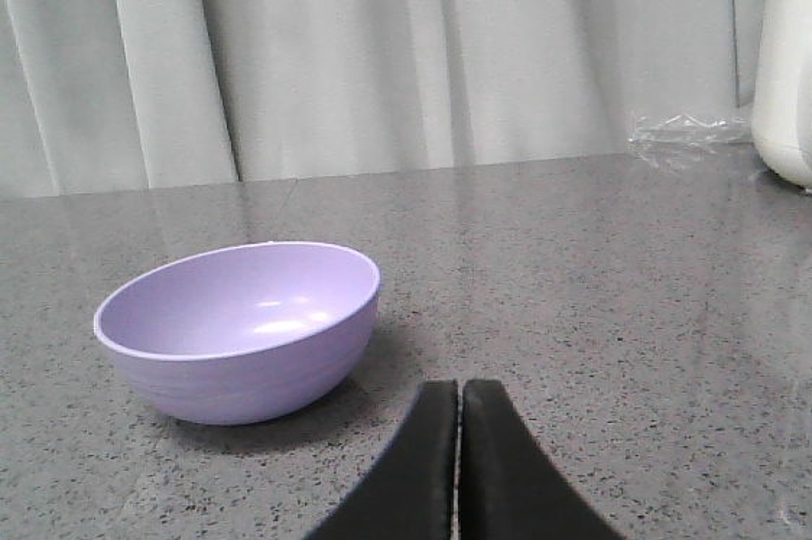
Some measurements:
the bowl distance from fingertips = 0.30 metres
